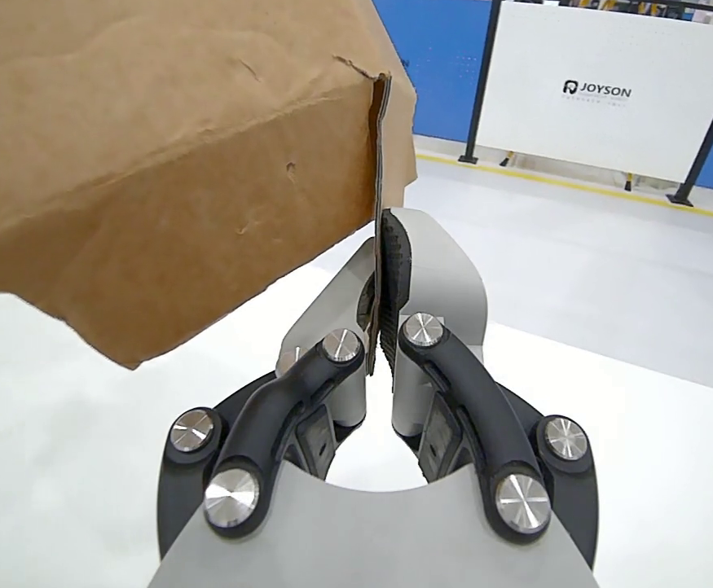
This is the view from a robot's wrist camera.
* **the spot at pixel (159,396) distance from lens:** 37.2 cm.
* **lens-to-spot at pixel (525,345) distance:** 42.0 cm.
* **distance camera to the spot at pixel (655,484):** 30.5 cm.
* **measured depth of the spot at pixel (507,337):** 42.9 cm.
* **foreground pick, the spot at pixel (568,44) vs the spot at pixel (310,121):** The spot at pixel (310,121).
* **depth of the spot at pixel (700,77):** 192.8 cm.
* **Euclidean the spot at pixel (700,77)–the spot at pixel (655,484):** 275.3 cm.
